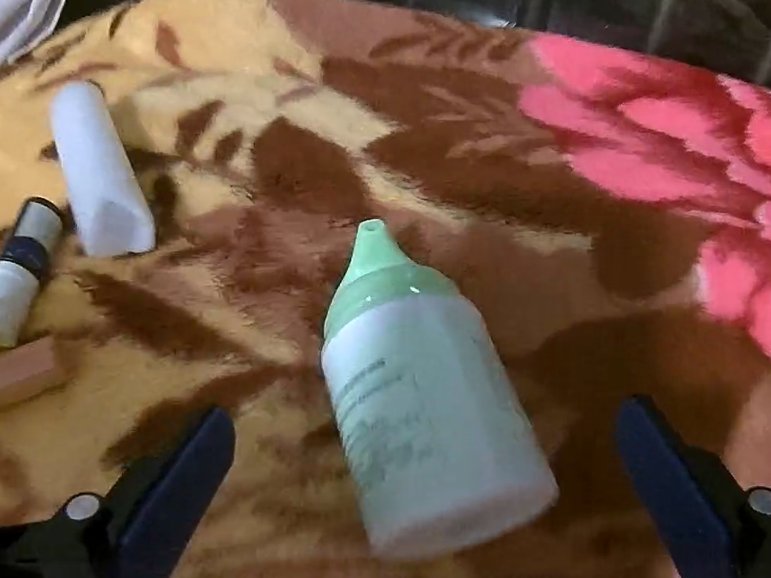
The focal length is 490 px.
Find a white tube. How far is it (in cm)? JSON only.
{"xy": [105, 200], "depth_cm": 15.3}
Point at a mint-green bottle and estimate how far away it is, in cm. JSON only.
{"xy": [447, 462], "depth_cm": 9.5}
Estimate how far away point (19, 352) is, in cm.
12.8
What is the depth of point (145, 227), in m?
0.164
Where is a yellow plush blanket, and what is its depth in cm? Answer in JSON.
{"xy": [643, 225], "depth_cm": 19.4}
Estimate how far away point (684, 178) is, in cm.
21.3
